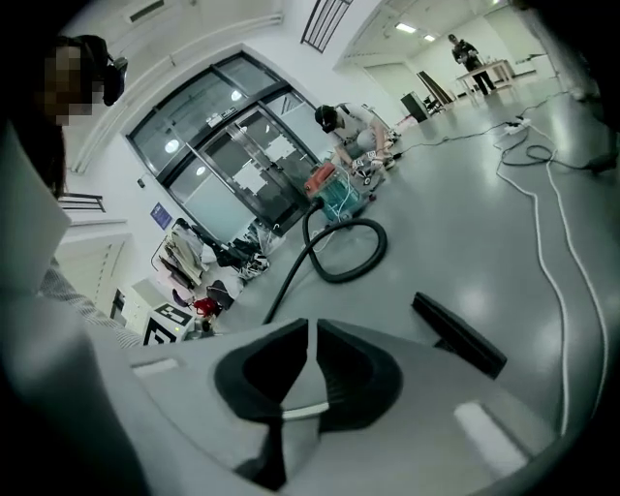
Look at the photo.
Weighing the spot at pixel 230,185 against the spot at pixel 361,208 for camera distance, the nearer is the spot at pixel 361,208.
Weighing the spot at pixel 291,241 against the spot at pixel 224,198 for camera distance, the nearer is the spot at pixel 291,241.
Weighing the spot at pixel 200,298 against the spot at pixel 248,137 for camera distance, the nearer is the spot at pixel 200,298.
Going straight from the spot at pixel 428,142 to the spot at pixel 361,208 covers 116 cm.
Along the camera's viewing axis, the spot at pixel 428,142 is 108 cm out.
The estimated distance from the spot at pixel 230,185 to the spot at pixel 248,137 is 108 cm.
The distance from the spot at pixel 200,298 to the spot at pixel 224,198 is 190 cm.
